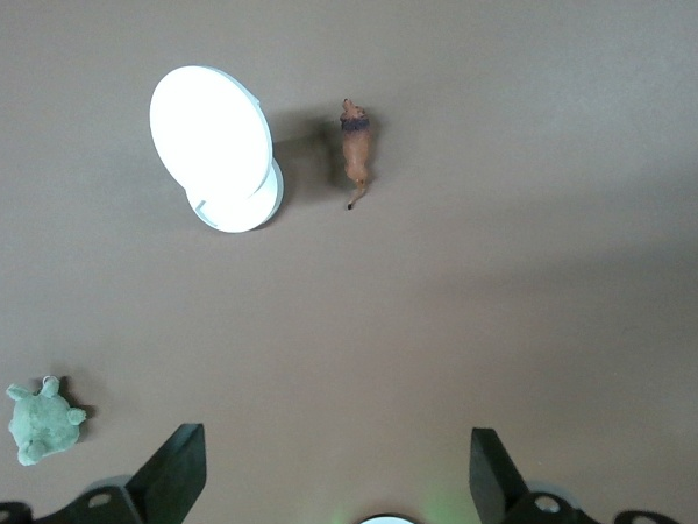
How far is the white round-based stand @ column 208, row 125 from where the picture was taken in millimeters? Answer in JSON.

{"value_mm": 377}

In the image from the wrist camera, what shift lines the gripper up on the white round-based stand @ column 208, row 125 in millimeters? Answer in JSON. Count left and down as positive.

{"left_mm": 123, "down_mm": -177}

